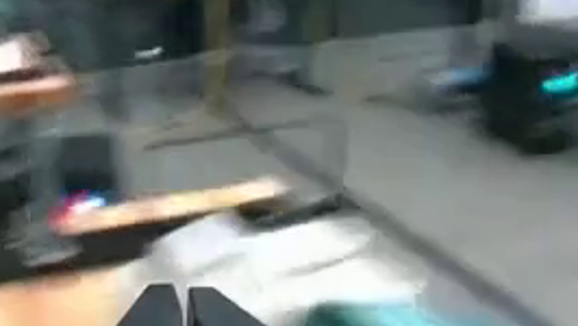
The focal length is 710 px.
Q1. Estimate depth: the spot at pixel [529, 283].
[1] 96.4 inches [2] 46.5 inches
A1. [1]

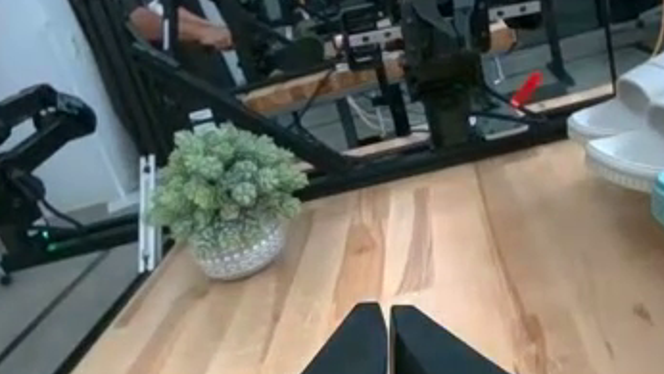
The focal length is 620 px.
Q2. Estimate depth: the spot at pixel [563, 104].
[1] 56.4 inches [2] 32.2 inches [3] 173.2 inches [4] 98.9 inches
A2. [2]

